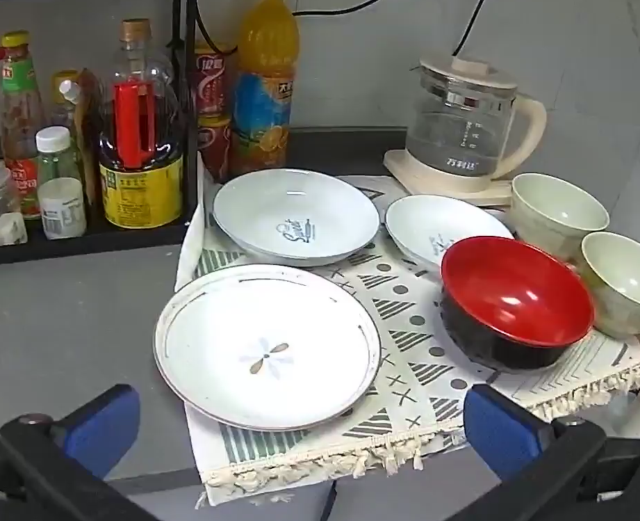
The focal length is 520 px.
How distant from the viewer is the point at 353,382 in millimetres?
424

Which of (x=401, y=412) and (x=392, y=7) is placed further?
(x=392, y=7)

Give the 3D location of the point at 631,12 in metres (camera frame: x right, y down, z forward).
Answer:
(0.657, -0.519, 0.852)

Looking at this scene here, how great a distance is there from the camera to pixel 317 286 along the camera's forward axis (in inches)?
19.78

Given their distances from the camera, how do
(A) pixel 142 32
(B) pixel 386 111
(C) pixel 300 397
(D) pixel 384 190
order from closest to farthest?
(C) pixel 300 397 < (A) pixel 142 32 < (D) pixel 384 190 < (B) pixel 386 111

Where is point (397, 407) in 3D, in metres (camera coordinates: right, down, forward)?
(0.067, 0.125, 0.425)

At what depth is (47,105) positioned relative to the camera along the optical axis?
1.608ft

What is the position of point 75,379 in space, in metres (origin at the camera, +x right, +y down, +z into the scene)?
(-0.213, 0.103, 0.407)

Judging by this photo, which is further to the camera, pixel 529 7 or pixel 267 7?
pixel 529 7

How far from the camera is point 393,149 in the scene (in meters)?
0.826

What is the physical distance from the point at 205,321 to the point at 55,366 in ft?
0.480

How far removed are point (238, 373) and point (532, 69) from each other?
78.0cm

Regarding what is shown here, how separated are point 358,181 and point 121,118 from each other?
0.365 metres

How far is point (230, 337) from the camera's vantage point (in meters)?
0.459

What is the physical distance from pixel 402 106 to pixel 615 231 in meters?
0.793

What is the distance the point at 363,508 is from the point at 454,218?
1.257 feet

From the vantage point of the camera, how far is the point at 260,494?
1.236 ft

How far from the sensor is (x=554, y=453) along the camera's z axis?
3.21 inches

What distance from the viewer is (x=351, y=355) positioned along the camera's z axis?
453mm

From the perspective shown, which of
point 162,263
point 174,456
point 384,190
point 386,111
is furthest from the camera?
point 386,111

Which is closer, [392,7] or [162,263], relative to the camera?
[162,263]

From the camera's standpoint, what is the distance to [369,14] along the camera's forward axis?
0.698 m

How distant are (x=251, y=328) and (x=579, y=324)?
31.3 centimetres
